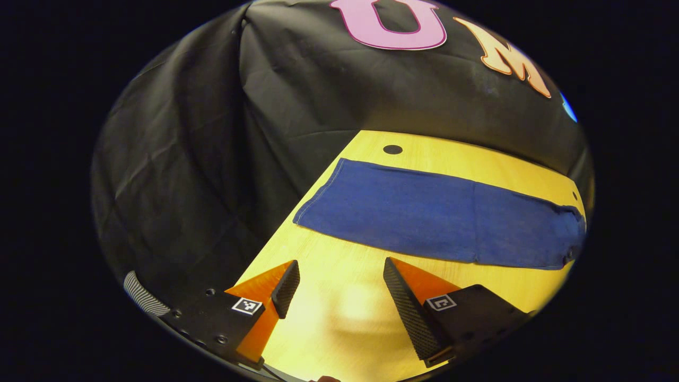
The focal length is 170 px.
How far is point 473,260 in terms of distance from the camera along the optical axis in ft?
0.540
